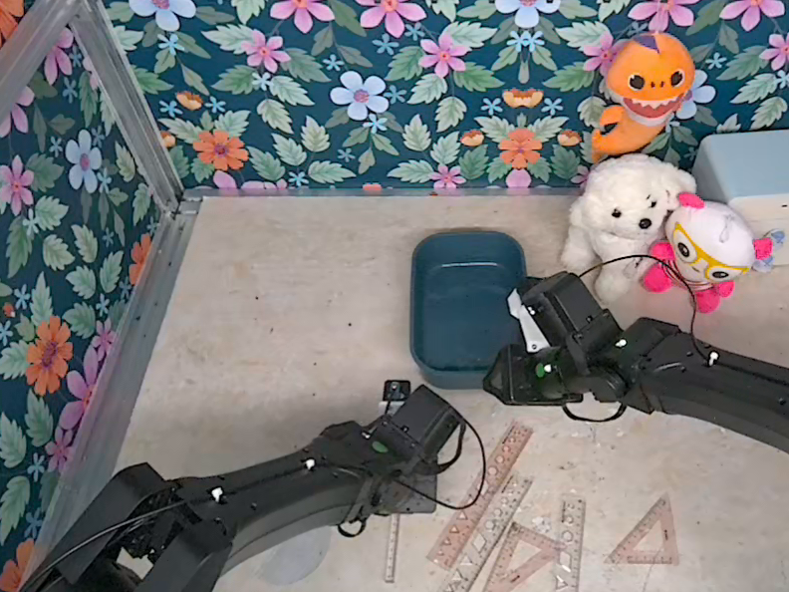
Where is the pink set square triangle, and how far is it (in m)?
(525, 552), 0.861 m
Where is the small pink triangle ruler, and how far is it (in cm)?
(653, 540), 87.3 cm
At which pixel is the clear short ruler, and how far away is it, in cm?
(570, 535), 87.3 cm
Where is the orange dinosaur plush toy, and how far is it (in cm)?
(652, 75), 98.3 cm
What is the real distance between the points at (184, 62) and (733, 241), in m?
0.822
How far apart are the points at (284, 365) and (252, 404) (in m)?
0.070
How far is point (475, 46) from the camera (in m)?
1.060
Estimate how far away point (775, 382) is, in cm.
56.2
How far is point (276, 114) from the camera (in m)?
1.145
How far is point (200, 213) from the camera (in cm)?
121.1
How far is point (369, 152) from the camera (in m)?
1.214
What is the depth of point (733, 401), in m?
0.576
